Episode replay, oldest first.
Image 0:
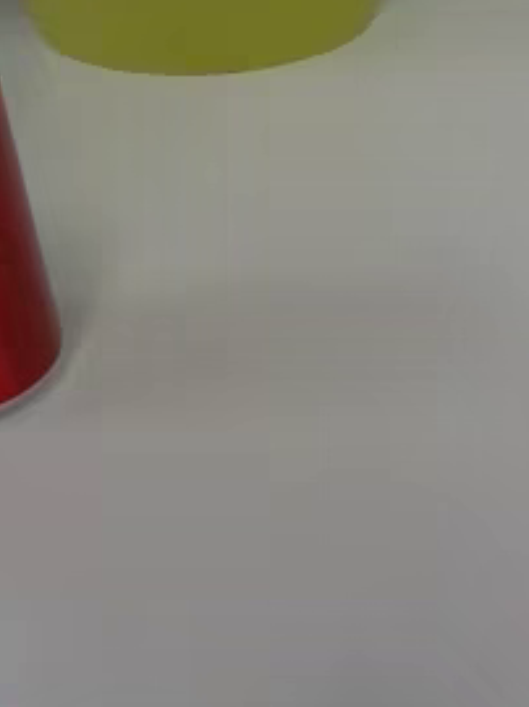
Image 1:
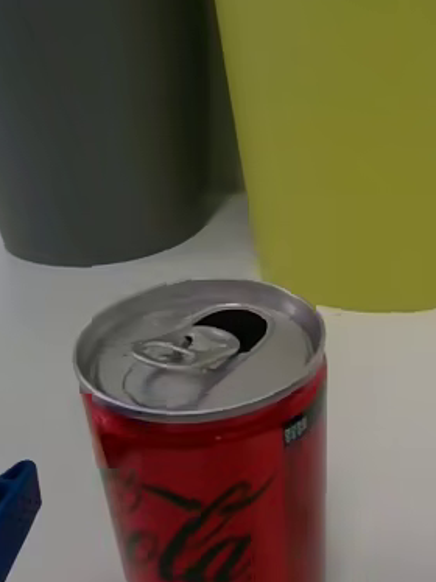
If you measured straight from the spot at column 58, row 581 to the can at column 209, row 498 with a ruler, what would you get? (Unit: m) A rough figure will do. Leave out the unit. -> 0.11
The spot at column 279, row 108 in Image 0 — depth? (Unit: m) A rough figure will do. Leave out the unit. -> 0.41
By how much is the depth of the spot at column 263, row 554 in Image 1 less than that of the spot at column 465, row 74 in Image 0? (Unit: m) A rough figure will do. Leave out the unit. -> 0.30
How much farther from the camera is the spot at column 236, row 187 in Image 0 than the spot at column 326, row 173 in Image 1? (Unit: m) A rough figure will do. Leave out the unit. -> 0.06
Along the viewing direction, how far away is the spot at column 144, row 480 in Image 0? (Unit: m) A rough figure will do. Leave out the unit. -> 0.25
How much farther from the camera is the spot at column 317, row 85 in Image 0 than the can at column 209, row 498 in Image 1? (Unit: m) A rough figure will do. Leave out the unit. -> 0.31
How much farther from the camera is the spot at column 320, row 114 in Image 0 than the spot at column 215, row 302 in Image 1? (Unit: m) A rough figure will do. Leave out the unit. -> 0.26
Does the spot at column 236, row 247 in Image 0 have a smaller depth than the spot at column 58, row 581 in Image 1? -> no
